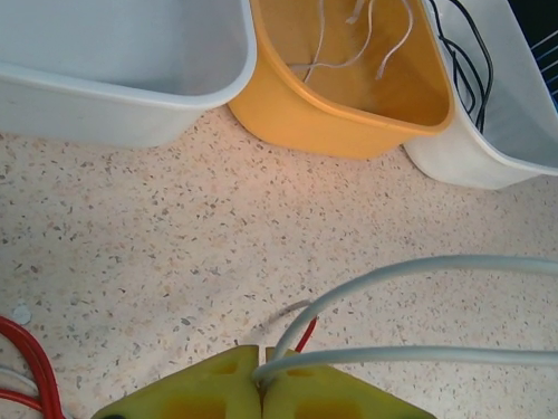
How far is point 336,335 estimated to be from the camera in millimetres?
259

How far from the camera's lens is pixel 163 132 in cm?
20.7

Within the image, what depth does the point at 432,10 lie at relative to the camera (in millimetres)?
467

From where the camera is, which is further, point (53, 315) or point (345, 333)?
point (345, 333)

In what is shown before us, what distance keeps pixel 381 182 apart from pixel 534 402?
0.204 m

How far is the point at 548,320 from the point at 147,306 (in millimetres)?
359

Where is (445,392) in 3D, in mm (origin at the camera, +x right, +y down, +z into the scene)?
(110, 121, 291)

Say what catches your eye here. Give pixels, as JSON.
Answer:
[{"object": "white cable", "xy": [480, 264]}]

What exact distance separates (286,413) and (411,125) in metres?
0.230

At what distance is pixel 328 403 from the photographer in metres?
0.071

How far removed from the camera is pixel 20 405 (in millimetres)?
162

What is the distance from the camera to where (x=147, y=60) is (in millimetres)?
254

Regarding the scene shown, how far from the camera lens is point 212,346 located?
0.214 metres

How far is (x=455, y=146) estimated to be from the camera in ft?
1.068

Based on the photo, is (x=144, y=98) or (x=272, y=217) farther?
(x=272, y=217)

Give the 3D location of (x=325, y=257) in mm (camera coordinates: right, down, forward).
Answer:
(29, 30, 278)

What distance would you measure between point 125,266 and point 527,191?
0.425 meters

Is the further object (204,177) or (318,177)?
(318,177)
